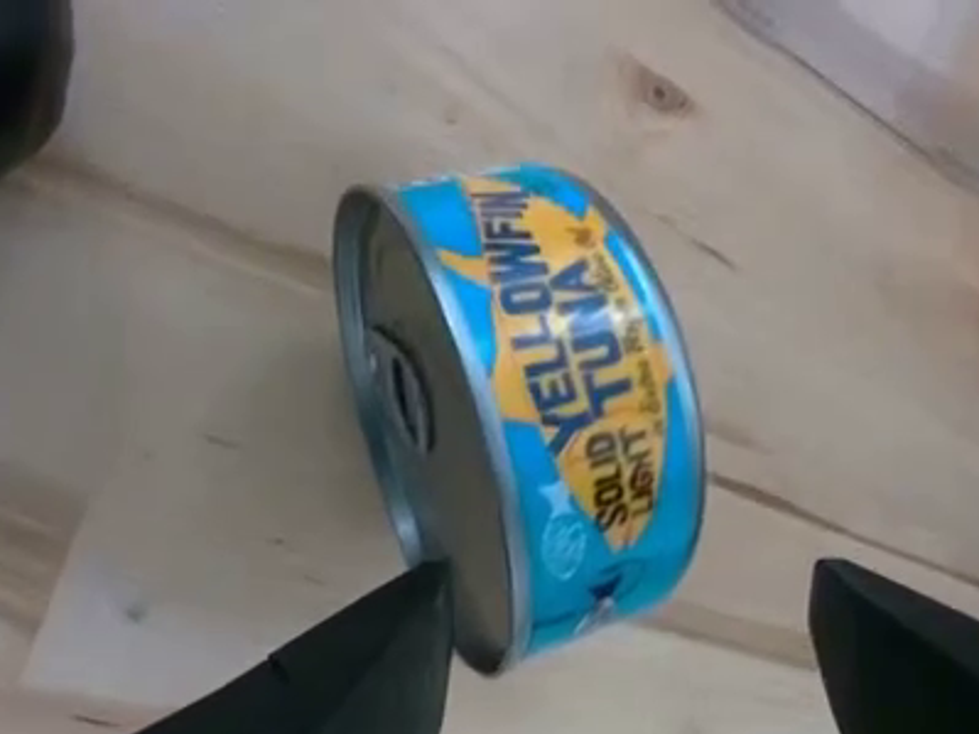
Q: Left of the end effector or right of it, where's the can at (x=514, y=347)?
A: Left
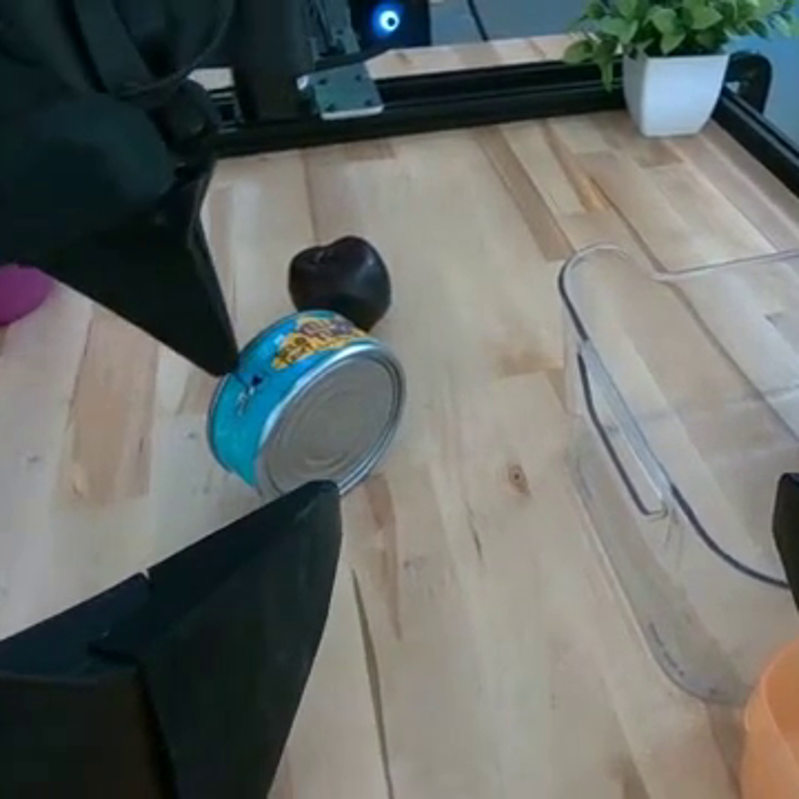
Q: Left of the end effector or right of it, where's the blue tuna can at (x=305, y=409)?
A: Left
